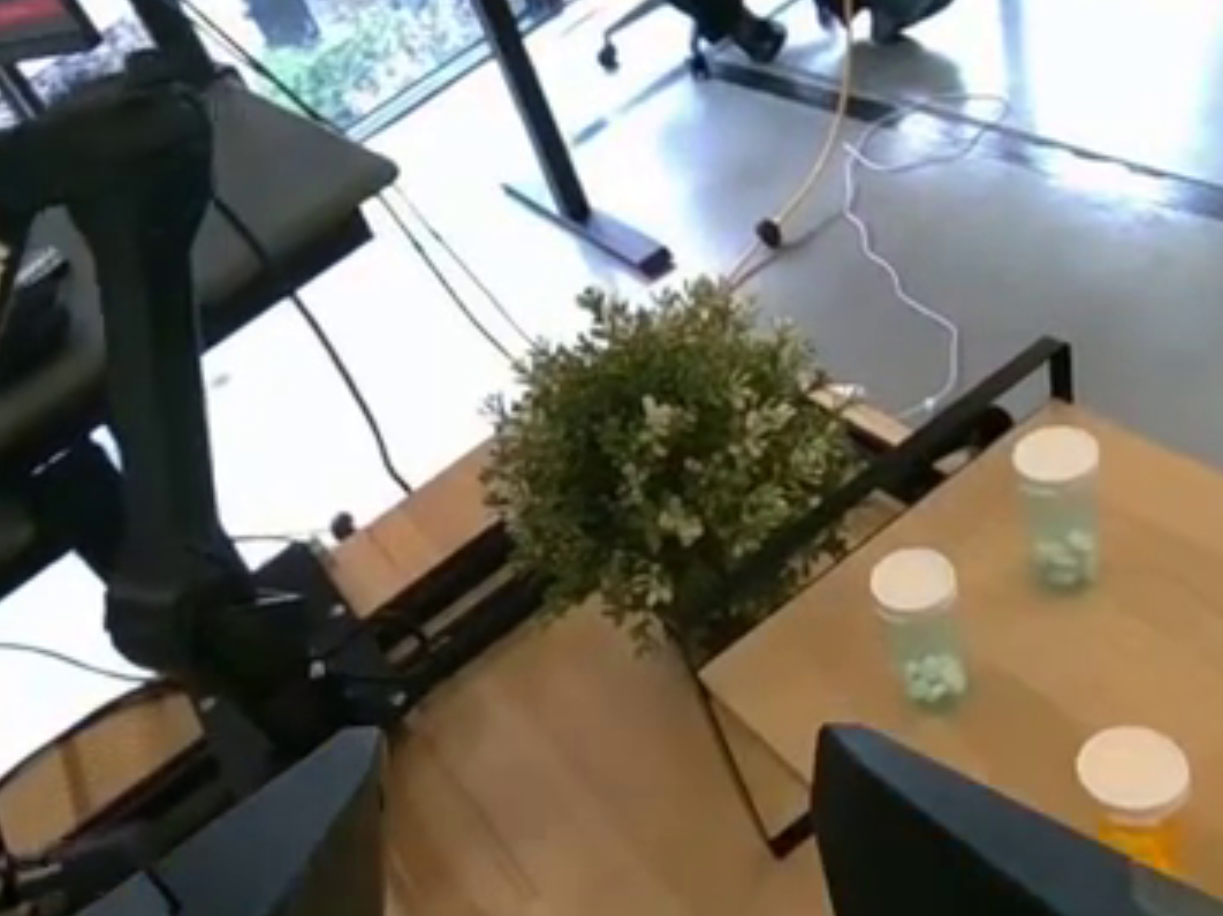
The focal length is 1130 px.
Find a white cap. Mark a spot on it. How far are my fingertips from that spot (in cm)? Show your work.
Where the fingertips would meet: pixel (622, 769), depth ≈ 10.9 cm
White cap: pixel (1131, 765), depth ≈ 29.6 cm
Ahead = object depth − fingertip depth = 29.6 − 10.9 = 18.7 cm
Right of the fingertips ≈ 15.3 cm
Down from the fingertips ≈ 3.1 cm
Distance = √(ahead² + right² + down²) = √(18.7² + 15.3² + 3.1²) = 24.4 cm
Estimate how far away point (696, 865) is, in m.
0.561
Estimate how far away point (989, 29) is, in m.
2.640
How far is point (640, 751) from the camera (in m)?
0.619
